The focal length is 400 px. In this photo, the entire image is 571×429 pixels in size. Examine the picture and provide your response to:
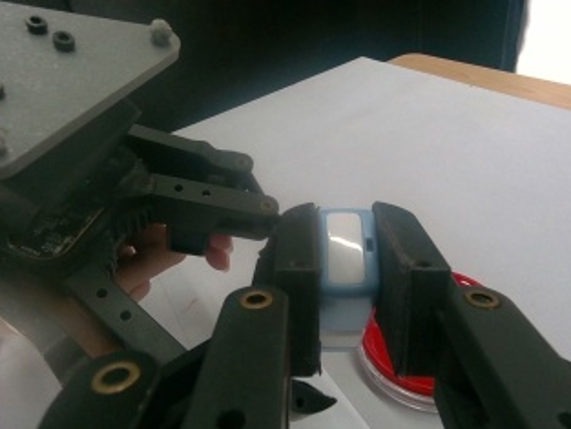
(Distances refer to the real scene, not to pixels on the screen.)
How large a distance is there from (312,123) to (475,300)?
391mm

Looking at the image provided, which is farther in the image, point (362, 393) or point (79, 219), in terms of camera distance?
point (362, 393)

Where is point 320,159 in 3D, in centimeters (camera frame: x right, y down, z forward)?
(3.4, -5.2, 37.9)

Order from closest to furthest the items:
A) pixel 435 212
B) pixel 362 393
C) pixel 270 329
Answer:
pixel 270 329
pixel 362 393
pixel 435 212

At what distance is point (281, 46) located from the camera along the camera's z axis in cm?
120.7

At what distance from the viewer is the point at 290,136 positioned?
1.407ft

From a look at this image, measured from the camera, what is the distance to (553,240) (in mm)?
242

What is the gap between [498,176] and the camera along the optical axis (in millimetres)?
304

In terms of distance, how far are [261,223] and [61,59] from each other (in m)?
0.08

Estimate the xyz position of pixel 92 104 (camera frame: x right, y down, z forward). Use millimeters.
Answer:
(-44, -25, 93)

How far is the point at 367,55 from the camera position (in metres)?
1.35

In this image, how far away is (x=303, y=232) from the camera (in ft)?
0.29

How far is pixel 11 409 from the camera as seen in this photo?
9.18 inches

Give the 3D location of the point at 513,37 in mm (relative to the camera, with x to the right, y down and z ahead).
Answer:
(759, -589, 1267)

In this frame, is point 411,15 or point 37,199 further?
point 411,15

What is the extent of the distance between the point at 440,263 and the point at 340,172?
0.946ft

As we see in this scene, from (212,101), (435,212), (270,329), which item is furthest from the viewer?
(212,101)

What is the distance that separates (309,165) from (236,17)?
0.91m

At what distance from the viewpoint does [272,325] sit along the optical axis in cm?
6.3

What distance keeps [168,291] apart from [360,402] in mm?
153

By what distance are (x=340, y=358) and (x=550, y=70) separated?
1.72 metres

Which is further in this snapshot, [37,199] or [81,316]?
[81,316]

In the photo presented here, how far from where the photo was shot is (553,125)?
0.35 metres
